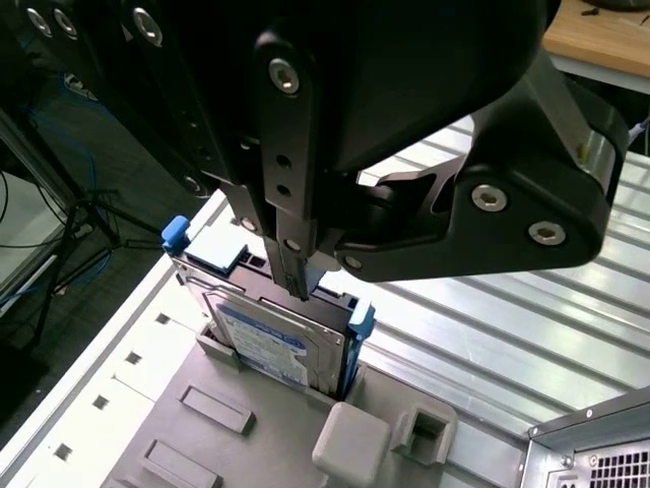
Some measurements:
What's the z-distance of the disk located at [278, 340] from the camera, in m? Roughly 0.231 metres.
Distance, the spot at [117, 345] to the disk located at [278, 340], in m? Roughly 0.191 metres.
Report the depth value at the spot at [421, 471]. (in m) Roughly 0.289 metres.
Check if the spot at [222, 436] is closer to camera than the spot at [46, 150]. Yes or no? Yes.
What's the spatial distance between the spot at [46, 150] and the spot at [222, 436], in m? Roughly 1.024 metres.
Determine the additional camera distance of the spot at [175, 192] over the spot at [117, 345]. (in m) Roughly 1.147 metres.
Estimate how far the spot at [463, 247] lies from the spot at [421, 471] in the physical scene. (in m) Roughly 0.261 metres.
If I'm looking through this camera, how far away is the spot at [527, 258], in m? Roughly 0.083 metres.
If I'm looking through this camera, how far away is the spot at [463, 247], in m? Roughly 0.089 metres.
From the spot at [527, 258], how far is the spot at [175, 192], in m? Roughly 1.544 metres.
